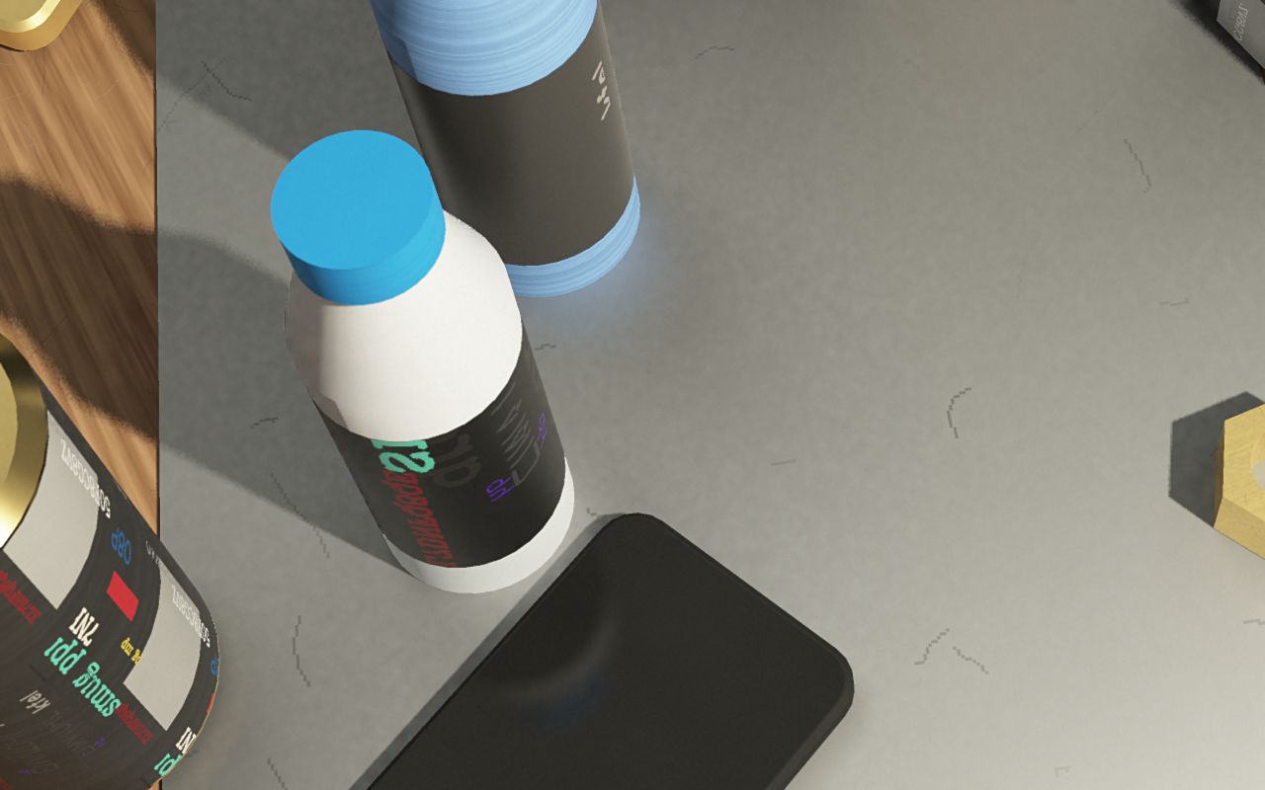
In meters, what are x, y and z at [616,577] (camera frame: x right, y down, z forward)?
(-0.004, 0.041, 0.496)

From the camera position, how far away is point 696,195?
551 millimetres

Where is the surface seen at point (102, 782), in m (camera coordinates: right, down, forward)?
(-0.114, 0.083, 0.475)

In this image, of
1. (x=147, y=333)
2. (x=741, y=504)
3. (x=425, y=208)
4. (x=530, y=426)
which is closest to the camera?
(x=425, y=208)

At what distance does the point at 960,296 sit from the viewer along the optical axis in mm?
529

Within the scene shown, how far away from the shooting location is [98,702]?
449mm

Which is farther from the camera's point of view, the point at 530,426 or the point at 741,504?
the point at 741,504

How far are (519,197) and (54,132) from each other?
0.153 metres

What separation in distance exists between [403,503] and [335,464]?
2.57 inches

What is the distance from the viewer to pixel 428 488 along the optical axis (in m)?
0.457

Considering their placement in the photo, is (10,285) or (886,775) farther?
(10,285)

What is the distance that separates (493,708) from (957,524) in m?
0.113

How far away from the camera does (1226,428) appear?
486mm

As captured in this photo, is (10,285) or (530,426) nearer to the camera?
(530,426)

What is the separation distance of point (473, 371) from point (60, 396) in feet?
0.532

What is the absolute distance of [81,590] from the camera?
0.423 m

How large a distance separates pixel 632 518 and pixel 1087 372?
112 mm

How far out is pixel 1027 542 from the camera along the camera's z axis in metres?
0.497

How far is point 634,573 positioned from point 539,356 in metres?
0.067

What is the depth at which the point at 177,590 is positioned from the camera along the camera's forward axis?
1.559 ft

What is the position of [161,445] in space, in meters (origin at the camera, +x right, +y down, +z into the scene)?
(-0.114, 0.012, 0.534)

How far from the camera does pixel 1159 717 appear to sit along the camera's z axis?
1.559 feet

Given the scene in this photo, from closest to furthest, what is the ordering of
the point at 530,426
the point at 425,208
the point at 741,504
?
the point at 425,208 → the point at 530,426 → the point at 741,504
